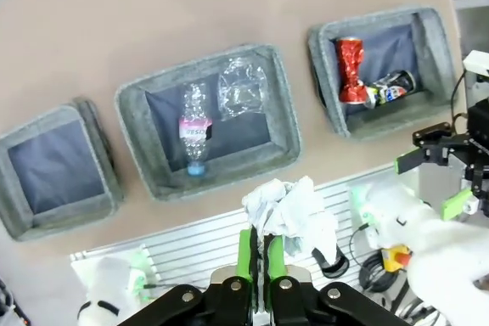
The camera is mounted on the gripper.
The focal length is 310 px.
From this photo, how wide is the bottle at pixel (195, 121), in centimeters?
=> 4.8 centimeters
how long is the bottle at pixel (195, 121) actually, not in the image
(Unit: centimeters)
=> 16.5 centimeters
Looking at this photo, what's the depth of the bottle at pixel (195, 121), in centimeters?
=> 52.4 centimeters
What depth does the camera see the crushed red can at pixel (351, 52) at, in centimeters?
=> 51.9 centimeters
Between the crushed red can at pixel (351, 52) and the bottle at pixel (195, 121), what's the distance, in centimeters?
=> 31.2 centimeters
